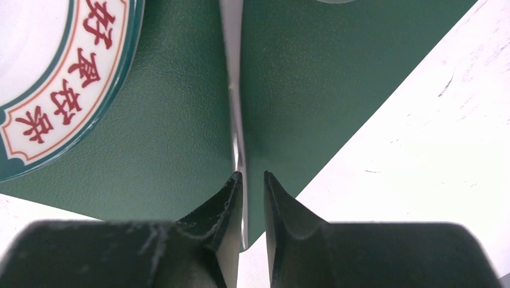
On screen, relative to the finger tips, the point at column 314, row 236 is lower.
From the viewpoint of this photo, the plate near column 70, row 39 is 3.8 inches away.
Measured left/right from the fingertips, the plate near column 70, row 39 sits 2.7 inches left.
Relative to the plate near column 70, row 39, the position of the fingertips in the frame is lower.
